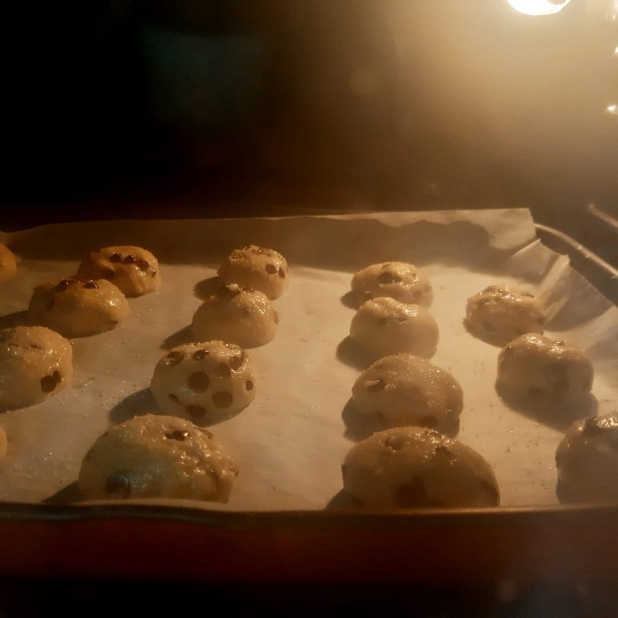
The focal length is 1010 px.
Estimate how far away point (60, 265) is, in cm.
48.3
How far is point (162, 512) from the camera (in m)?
0.268
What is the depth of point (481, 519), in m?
0.266
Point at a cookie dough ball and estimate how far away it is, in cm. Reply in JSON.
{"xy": [156, 462], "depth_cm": 32.8}
